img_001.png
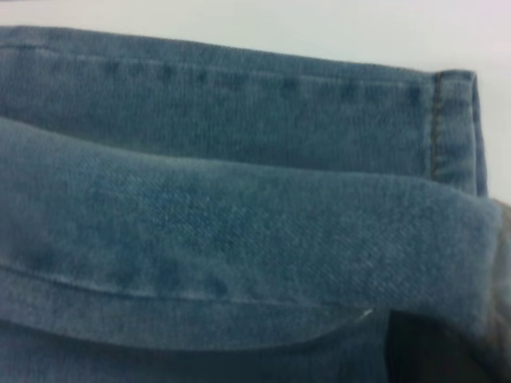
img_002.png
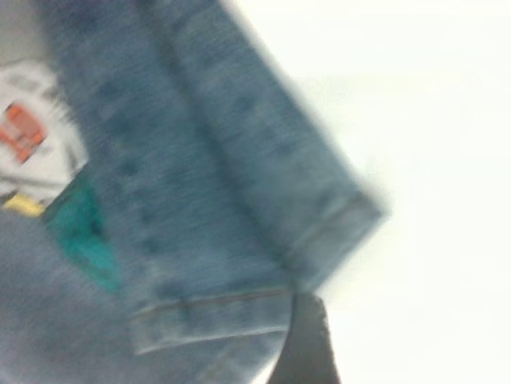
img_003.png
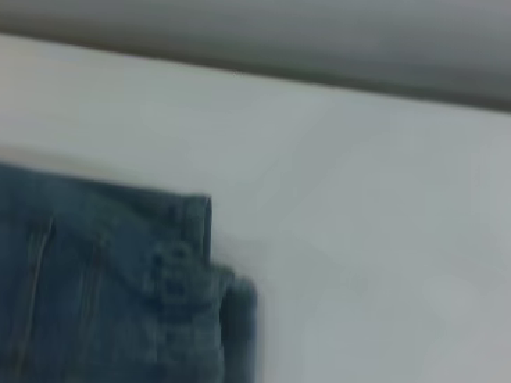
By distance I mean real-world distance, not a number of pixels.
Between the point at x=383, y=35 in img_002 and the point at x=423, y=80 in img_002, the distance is 3.2 cm.
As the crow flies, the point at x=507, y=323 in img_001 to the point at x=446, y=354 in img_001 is 2.9 cm.
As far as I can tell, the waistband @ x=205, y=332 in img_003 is 54.0 cm from the camera.
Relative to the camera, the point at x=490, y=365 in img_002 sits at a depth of 26.5 cm.
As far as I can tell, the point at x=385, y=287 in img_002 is 26.3 cm from the camera.
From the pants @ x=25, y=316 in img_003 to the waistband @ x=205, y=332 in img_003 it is 12.5 cm.
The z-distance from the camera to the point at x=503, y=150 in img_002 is 25.4 cm.
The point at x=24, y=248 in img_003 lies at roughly 58.6 cm from the camera.
